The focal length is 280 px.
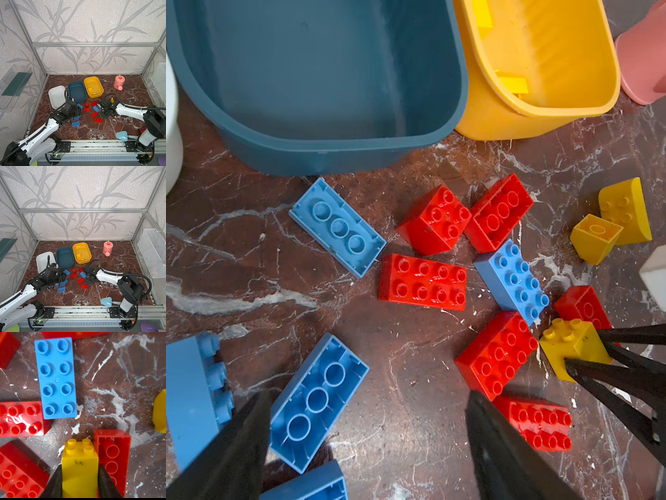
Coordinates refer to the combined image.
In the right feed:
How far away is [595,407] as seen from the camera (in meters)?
0.305

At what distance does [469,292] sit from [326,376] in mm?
136

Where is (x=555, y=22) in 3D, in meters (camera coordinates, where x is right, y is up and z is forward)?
(0.134, 0.212, 0.307)

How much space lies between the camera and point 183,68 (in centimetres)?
10.3

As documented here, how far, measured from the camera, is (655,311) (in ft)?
1.248

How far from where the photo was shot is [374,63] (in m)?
0.227

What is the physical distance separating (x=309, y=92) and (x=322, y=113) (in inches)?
0.69

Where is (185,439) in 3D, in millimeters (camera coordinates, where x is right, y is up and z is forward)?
(-108, -83, 114)

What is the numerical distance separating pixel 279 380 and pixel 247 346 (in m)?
0.029

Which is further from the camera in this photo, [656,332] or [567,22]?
[567,22]

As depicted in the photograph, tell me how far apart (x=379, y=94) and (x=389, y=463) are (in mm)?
259

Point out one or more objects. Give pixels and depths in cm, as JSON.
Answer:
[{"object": "upturned blue lego", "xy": [315, 398], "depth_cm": 15.9}]

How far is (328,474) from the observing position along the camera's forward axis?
6.22 inches

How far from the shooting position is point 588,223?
32.6 centimetres

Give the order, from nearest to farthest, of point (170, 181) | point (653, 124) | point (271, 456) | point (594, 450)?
1. point (170, 181)
2. point (271, 456)
3. point (594, 450)
4. point (653, 124)

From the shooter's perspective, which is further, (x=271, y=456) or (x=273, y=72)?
(x=273, y=72)

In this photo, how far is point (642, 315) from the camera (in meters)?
0.367

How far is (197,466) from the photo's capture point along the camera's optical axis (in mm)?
56
